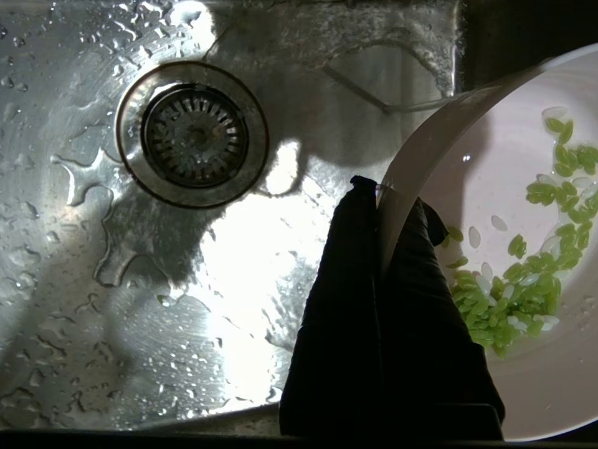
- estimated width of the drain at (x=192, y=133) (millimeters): 113
